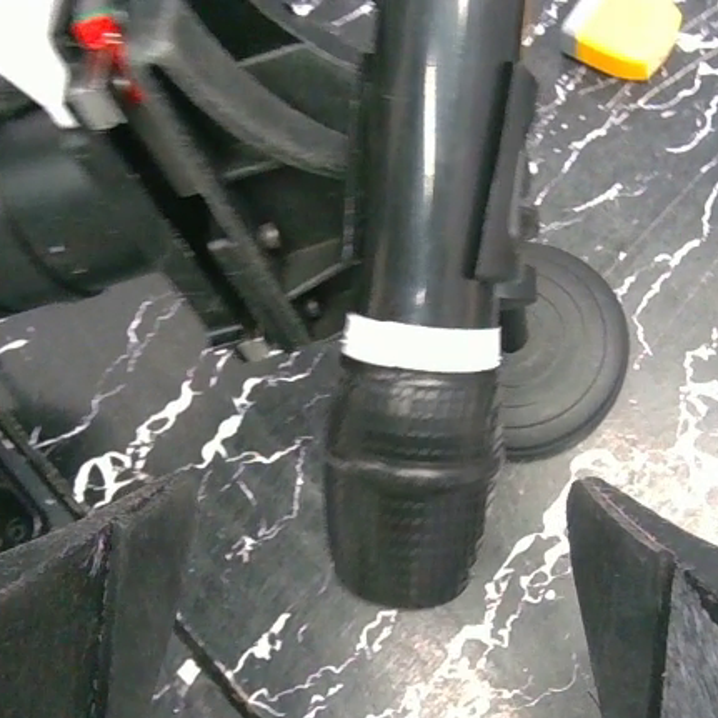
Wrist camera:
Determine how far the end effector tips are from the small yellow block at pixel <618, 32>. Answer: Approximately 330 mm.
